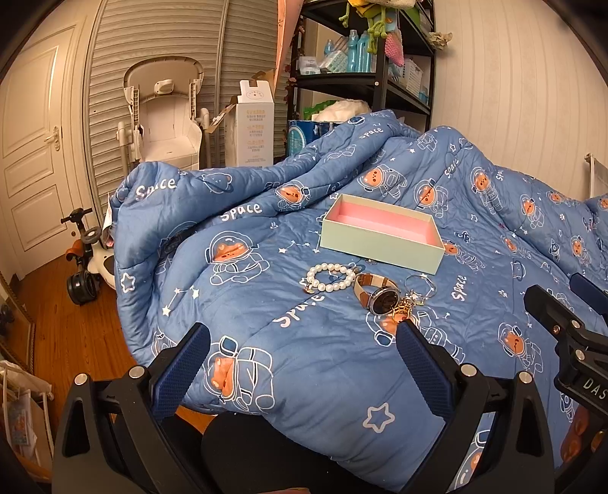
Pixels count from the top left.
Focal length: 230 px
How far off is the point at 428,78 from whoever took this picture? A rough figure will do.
101 cm
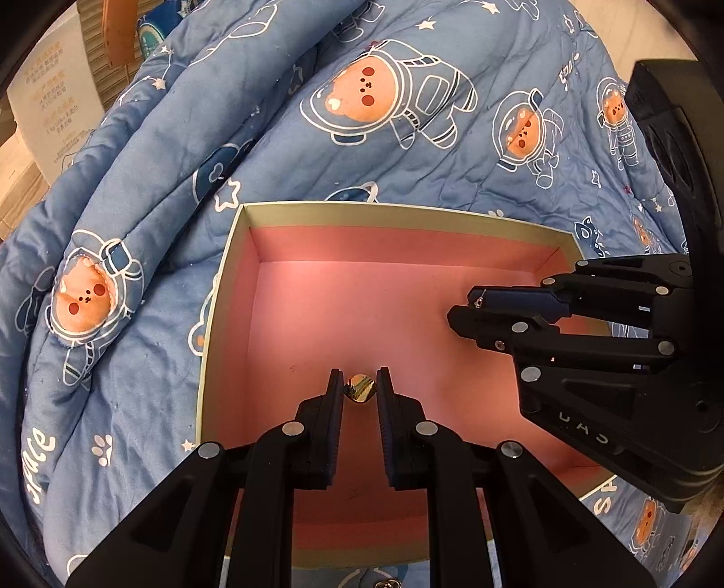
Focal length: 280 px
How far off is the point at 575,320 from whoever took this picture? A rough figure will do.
14 cm
